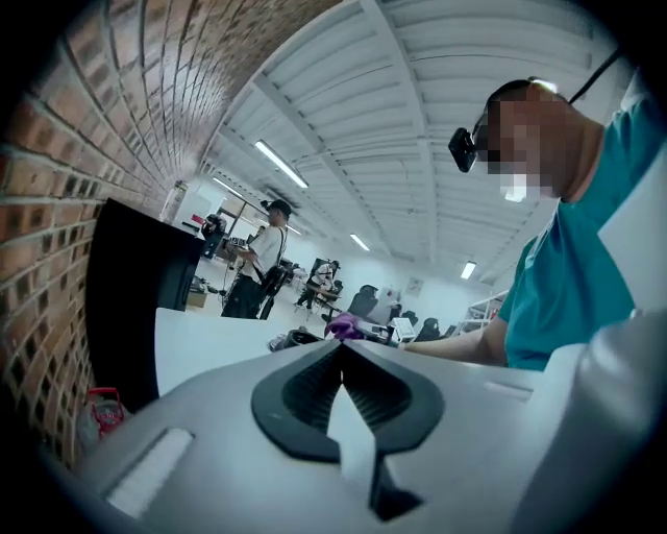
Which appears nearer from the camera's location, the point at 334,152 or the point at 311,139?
the point at 311,139

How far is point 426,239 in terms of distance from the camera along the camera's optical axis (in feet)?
11.961

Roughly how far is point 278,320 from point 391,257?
356.9 centimetres

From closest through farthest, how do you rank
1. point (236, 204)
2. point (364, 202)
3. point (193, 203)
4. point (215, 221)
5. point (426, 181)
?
point (193, 203) → point (426, 181) → point (364, 202) → point (215, 221) → point (236, 204)

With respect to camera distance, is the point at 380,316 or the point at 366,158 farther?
the point at 380,316

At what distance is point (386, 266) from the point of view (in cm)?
457.9

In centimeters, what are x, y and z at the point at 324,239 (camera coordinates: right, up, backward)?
(-36.8, 79.0, -491.2)

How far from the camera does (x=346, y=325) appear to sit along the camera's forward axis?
433 mm

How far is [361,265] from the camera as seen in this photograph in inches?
184.79

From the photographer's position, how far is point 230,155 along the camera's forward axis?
308.4cm

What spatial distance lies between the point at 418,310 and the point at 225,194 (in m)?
6.856

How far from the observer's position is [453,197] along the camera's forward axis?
200.9 cm

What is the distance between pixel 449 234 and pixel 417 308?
7.217 feet

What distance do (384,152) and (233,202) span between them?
460.9 cm

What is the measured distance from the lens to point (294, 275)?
4.494 metres

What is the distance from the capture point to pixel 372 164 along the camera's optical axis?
216.7cm

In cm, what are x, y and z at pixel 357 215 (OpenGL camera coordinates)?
(56.3, 128.0, -399.1)
